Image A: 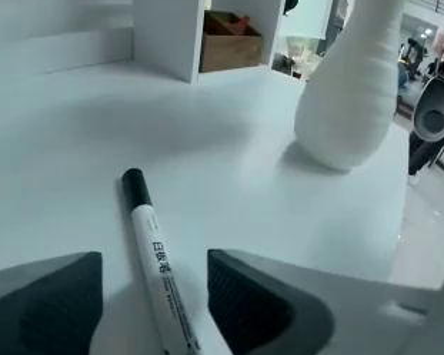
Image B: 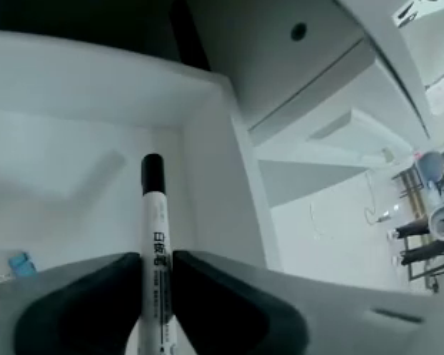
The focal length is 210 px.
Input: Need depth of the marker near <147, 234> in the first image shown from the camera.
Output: approximately 0.122 m
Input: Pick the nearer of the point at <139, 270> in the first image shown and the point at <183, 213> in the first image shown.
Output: the point at <139, 270> in the first image shown
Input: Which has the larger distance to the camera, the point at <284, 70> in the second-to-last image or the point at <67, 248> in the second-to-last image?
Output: the point at <284, 70> in the second-to-last image
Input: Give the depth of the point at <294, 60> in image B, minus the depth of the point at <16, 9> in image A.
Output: -0.081 m
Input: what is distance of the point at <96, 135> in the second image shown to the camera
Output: approximately 0.167 m
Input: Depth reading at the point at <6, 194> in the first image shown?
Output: approximately 0.116 m
